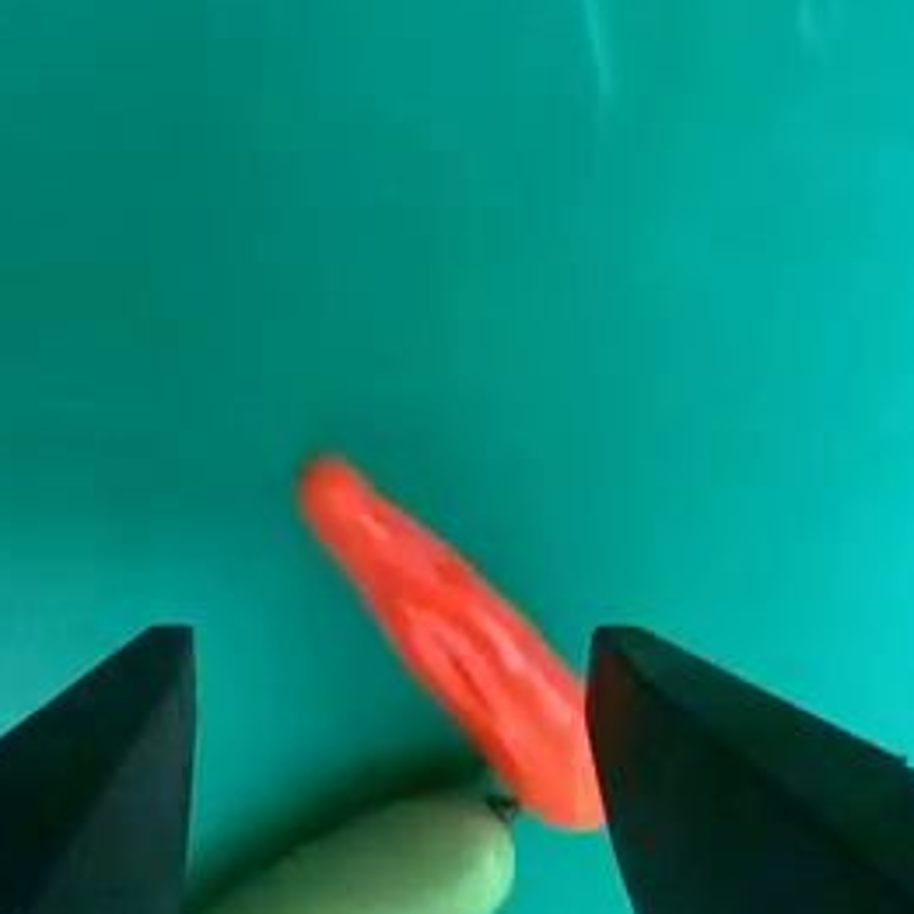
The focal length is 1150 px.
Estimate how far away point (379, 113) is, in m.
0.117
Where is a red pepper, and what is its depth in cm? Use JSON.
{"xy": [478, 656], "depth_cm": 12.4}
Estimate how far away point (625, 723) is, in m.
0.103
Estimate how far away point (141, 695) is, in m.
0.089
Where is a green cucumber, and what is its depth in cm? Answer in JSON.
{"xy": [383, 887], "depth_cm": 13.6}
